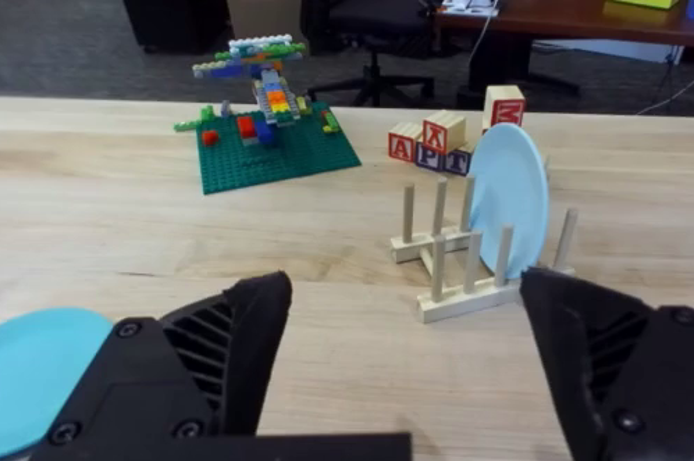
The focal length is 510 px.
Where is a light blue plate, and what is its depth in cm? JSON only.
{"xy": [509, 202], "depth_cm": 37.0}
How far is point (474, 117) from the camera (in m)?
0.622
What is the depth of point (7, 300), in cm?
39.0
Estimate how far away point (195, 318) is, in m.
0.148
